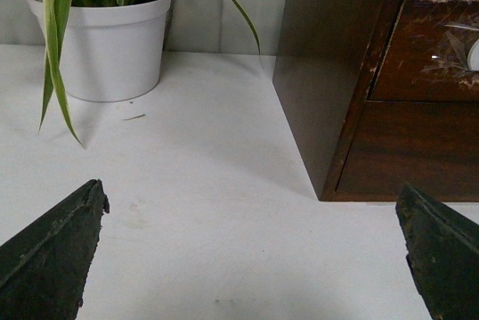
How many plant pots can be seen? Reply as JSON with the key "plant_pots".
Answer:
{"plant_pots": 1}
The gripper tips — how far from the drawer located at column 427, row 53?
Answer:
223 mm
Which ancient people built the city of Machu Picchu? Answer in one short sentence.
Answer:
The Inca built Machu Picchu.
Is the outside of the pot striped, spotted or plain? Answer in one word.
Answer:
Plain
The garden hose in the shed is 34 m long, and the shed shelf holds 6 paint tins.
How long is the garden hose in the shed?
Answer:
34 m long
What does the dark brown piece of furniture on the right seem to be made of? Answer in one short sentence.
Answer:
It seems to be made of wood.
